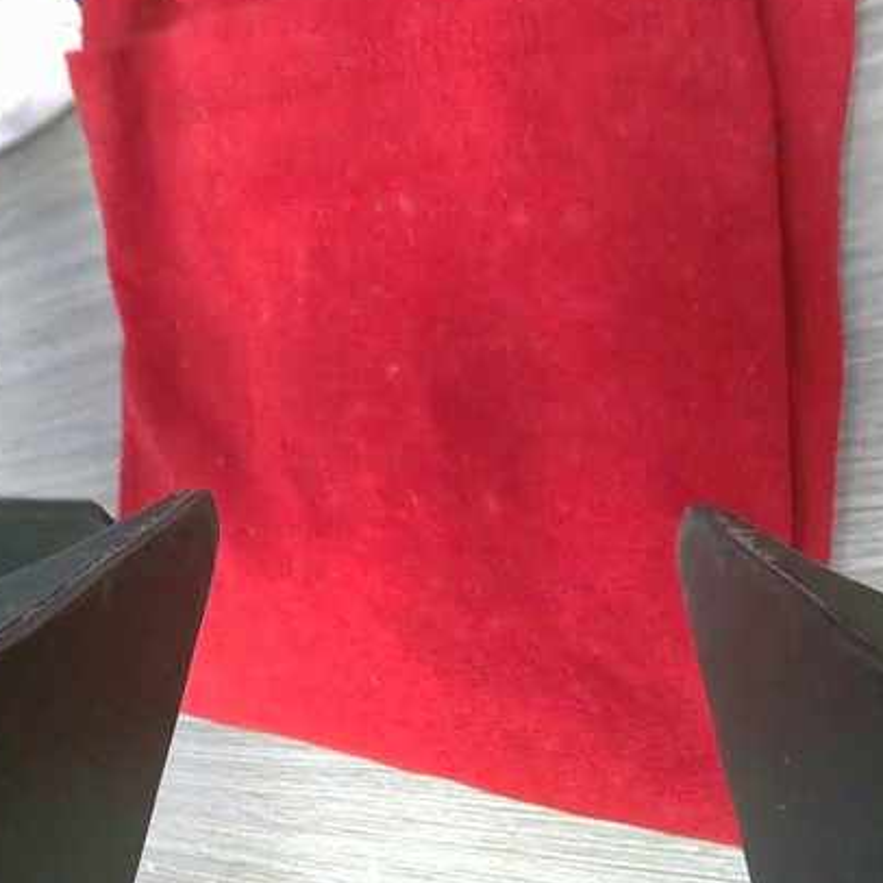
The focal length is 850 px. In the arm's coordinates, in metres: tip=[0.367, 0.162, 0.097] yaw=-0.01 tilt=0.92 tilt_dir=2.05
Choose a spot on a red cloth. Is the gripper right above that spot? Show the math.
Red cloth: at (466, 179)
Spot straight below the gripper: (586, 474)
Gap right in the image ≈ -0.029 m
Gap up in the image ≈ 0.070 m
Image right, in the arm's axes = (cos(yaw), sin(yaw)) = (cos(-0.01), sin(-0.01)) = (1.000, -0.010)
Image up, in the arm's axes = (-sin(yaw), cos(yaw)) = (0.010, 1.000)
Move = gap right * image right + gap up * image up = -0.029 * (1.000, -0.010) + 0.070 * (0.010, 1.000) = (-0.028, 0.070) m
Target = tip + move = (0.367, 0.162) + (-0.028, 0.070) = (0.339, 0.232) m
Distance to move = sqrt((-0.028)^2 + 0.070^2) = 0.075 m
Lined up (within 0.02 m)? 0.075 >= 0.02, so no
